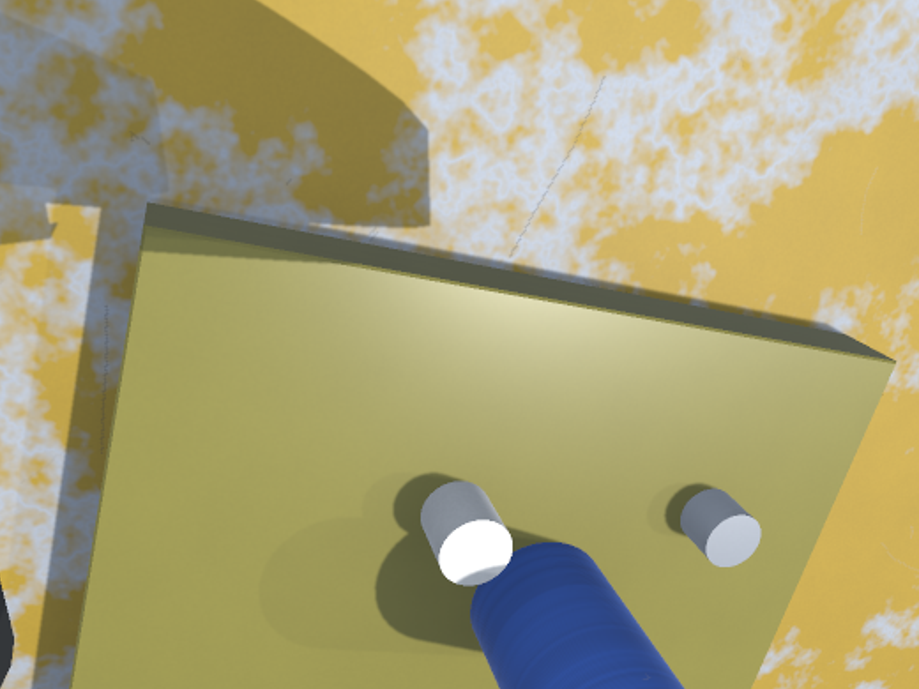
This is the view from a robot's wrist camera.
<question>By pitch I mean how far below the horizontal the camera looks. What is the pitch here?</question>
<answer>Approx. 62°.</answer>
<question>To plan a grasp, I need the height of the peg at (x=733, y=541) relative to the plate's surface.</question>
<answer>Approx. 1 centimetre.</answer>
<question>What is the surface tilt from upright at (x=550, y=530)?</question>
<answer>Approx. 90°.</answer>
